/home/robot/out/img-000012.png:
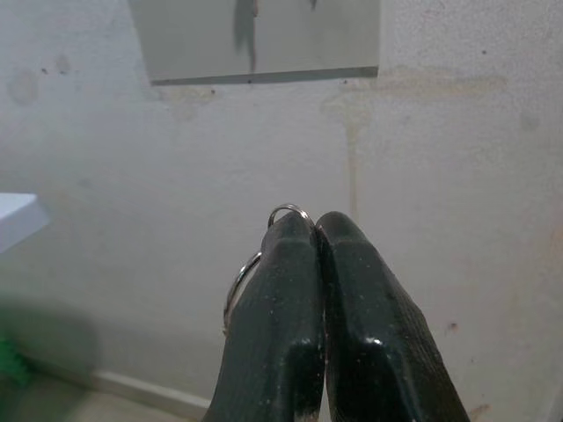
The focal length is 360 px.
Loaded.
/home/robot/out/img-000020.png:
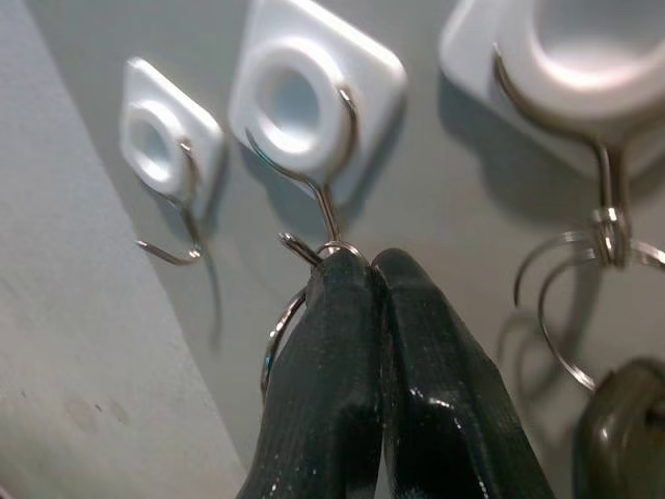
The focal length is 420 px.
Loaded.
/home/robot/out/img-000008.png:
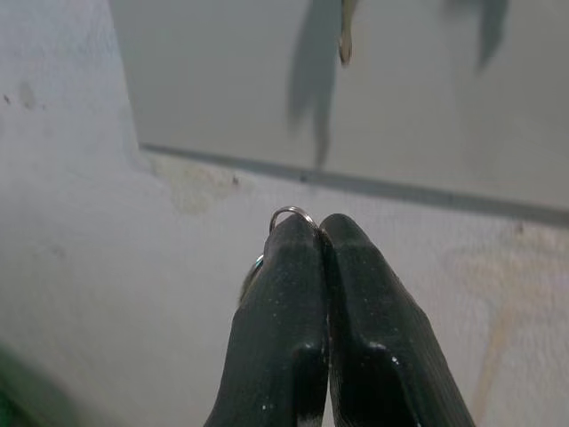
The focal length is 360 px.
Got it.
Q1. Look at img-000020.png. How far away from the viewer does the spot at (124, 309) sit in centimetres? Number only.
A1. 22.2

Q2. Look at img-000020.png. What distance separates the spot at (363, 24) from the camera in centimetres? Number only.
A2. 8.3

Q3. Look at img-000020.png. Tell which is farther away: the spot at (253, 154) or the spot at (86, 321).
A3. spot at (86, 321)

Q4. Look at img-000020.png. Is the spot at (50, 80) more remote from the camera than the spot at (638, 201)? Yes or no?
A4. yes

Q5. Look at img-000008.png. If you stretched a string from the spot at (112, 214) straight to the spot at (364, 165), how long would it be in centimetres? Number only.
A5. 25.1

